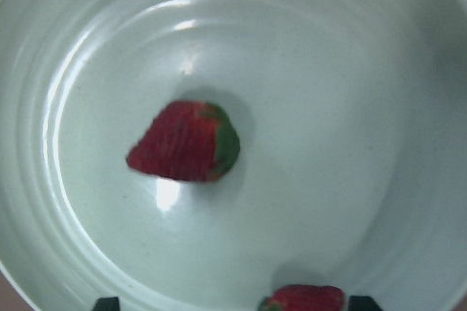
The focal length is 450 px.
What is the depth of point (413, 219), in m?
0.167
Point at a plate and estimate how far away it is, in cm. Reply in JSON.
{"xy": [357, 87], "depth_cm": 15.1}
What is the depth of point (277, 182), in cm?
17.4
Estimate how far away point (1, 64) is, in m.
0.160
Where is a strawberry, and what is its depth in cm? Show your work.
Location: (190, 142)
Edges: (146, 131), (238, 151)
Size in pixels = sqrt((238 - 146)**2 + (151 - 131)**2) = 94 px
True size ~ 3.4 cm
Distance = focal length * true size / size in pixels = 450 * 3.4 / 94 = 16.3 cm
